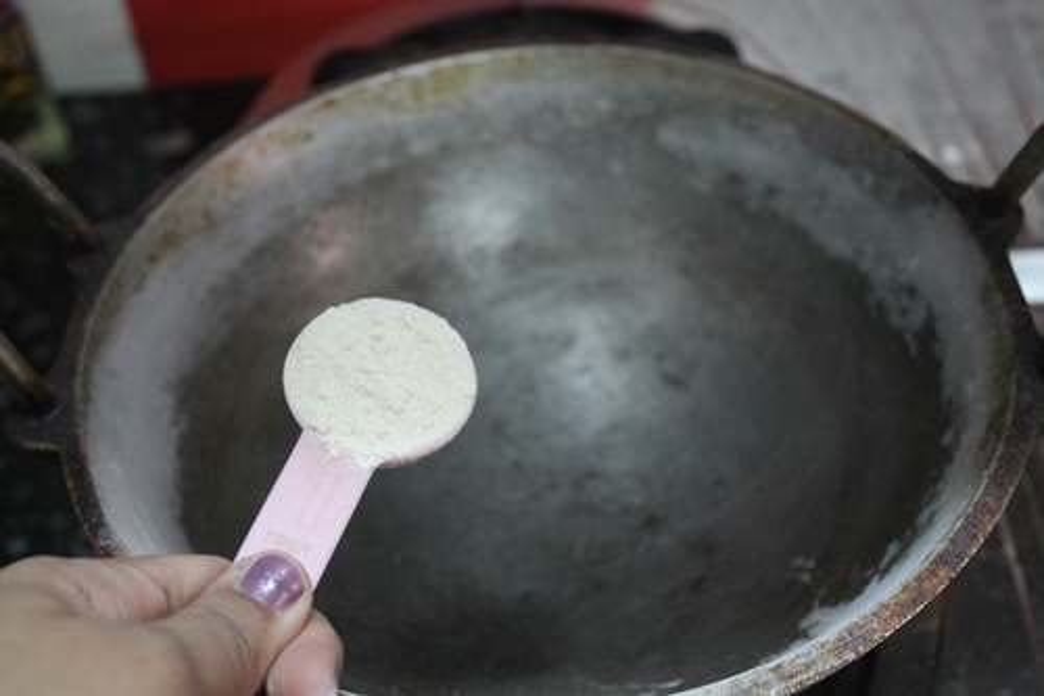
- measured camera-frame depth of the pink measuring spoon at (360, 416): 0.356 m.
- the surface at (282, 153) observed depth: 0.434 m.
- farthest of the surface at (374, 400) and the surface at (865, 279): The surface at (865, 279).
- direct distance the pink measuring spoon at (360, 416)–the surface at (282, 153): 0.106 m.
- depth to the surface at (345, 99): 0.441 m.
